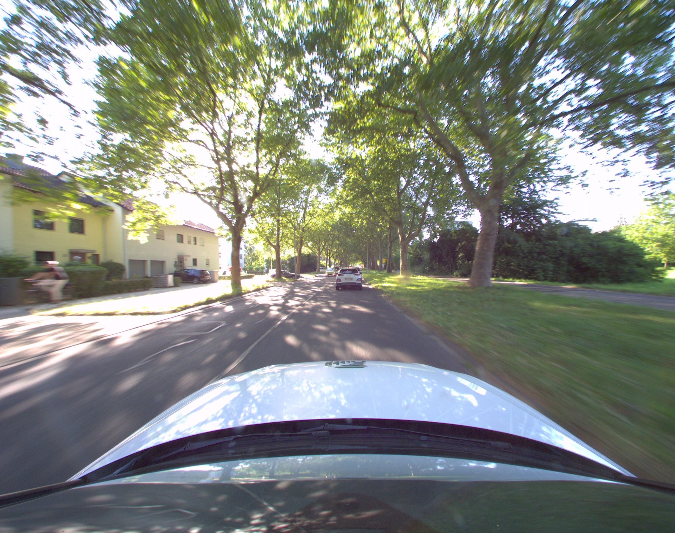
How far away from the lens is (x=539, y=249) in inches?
771

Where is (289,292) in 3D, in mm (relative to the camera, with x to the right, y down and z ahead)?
(-3335, 1715, 16094)

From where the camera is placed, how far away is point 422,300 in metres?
9.29

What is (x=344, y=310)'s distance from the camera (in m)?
8.77

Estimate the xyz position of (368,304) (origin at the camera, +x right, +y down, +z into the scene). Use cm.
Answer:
(105, 159, 1031)

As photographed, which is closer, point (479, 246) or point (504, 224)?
point (479, 246)

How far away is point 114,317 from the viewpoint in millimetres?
8277

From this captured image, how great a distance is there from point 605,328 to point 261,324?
290 inches

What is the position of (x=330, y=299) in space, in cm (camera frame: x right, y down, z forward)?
(-58, 164, 1221)

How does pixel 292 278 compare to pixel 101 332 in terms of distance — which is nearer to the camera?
pixel 101 332

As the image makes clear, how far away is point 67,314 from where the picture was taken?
8.60 m

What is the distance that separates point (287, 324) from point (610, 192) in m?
17.0

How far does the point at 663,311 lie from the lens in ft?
18.8

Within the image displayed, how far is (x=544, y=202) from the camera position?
66.2ft

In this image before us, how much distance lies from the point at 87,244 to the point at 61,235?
1890mm

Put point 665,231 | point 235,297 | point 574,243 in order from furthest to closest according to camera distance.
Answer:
point 665,231 → point 574,243 → point 235,297

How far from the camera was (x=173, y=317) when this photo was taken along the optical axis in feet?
26.8

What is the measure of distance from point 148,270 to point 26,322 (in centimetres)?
1989

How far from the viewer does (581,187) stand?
14.3 m

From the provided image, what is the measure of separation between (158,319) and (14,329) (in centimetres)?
316

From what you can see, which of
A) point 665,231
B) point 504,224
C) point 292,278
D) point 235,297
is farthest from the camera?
point 665,231

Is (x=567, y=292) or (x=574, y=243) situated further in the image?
(x=574, y=243)

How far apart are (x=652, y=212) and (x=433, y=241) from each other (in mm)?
36334
